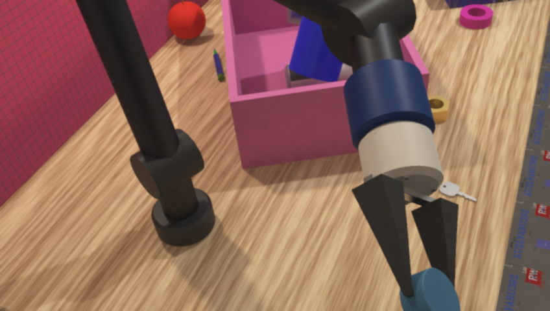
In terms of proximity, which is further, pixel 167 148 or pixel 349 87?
pixel 167 148

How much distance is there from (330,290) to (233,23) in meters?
0.595

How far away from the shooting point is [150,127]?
0.621 m

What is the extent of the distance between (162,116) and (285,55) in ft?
1.442

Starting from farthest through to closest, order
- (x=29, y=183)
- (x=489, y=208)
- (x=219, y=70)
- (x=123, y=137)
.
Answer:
1. (x=219, y=70)
2. (x=123, y=137)
3. (x=29, y=183)
4. (x=489, y=208)

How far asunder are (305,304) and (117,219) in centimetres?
28.6

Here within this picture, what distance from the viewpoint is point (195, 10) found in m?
1.059

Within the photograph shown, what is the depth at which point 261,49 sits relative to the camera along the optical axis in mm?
1040

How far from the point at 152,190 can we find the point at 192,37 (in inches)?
19.44

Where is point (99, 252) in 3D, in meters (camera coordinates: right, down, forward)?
(-0.223, 0.123, 0.729)

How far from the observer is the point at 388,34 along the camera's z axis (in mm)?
491

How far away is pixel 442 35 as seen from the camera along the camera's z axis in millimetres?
1021

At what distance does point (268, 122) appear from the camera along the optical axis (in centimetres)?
76.4

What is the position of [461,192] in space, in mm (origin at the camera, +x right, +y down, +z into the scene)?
(240, 48, 739)

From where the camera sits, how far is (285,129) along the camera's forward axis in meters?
0.775

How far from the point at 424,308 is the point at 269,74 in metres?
0.658

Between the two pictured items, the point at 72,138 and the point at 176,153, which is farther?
the point at 72,138

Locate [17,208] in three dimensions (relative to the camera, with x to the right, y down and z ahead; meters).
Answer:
(-0.361, 0.075, 0.802)

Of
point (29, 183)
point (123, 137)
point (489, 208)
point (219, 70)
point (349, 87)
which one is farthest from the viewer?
point (219, 70)

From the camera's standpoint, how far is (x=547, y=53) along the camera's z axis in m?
1.977

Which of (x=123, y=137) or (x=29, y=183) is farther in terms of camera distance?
(x=123, y=137)

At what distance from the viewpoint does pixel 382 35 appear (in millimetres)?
487

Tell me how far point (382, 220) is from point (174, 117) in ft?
1.922
